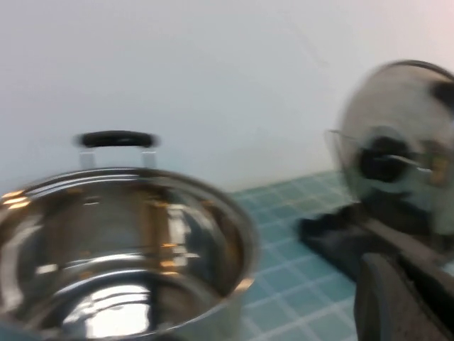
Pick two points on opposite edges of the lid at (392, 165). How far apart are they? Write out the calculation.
Physical size ≈ 21.5 cm
Edge pixels: (388, 225), (401, 61)
Apparent size = √((401 − 388)² + (225 − 61)²) = 165 px
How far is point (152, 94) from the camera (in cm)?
56.8
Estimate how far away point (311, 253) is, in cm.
56.6
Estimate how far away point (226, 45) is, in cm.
58.6
